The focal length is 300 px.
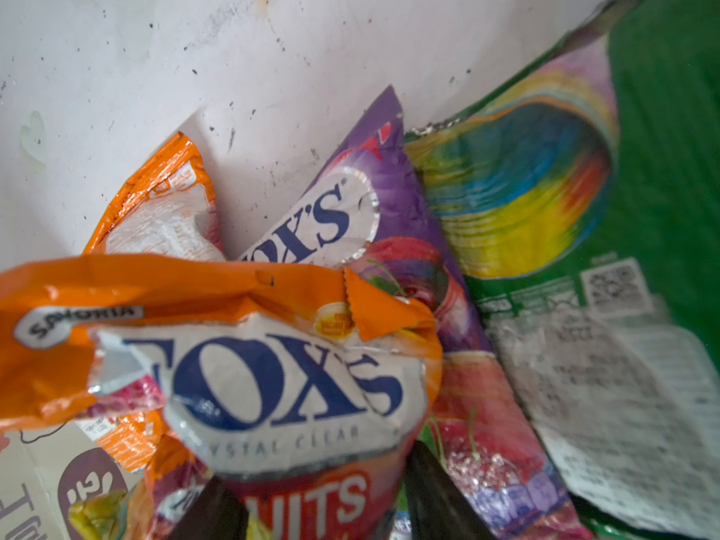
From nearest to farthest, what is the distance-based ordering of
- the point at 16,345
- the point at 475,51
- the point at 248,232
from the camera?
1. the point at 16,345
2. the point at 475,51
3. the point at 248,232

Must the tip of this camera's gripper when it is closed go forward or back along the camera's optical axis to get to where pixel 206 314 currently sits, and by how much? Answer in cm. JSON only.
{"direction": "back", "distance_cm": 3.6}

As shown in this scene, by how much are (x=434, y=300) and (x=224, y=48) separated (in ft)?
0.507

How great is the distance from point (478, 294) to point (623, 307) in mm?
39

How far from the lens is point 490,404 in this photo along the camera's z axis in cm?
9.9

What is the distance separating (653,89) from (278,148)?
5.08 inches

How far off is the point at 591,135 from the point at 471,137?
3.4 cm

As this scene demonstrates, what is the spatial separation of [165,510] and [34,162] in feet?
0.893

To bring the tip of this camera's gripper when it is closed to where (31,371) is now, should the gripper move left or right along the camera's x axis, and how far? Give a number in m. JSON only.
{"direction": "left", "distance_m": 0.041}

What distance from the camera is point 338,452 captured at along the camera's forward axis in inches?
2.30

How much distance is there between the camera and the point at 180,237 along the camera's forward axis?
0.420ft

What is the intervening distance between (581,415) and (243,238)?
155 mm

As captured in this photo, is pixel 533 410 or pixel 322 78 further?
pixel 322 78

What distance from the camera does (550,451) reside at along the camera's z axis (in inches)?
3.99

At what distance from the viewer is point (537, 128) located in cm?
8.7

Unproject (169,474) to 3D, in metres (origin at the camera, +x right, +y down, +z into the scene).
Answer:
(-0.052, 0.052, 0.075)

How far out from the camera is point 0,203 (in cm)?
22.7

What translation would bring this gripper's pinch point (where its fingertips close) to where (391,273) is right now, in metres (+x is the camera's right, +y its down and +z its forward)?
(0.021, -0.054, 0.014)

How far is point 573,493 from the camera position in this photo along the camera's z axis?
100 mm

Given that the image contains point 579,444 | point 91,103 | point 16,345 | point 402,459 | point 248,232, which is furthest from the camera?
point 91,103

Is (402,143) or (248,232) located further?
(248,232)

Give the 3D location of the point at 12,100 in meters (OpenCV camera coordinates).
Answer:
(-0.259, -0.119, 0.206)

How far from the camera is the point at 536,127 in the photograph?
87mm

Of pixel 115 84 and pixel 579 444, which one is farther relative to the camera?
pixel 115 84

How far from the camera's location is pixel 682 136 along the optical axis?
6.5cm

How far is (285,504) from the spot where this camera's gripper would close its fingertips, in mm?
37

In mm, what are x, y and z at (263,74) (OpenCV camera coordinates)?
(-47, -88, 147)
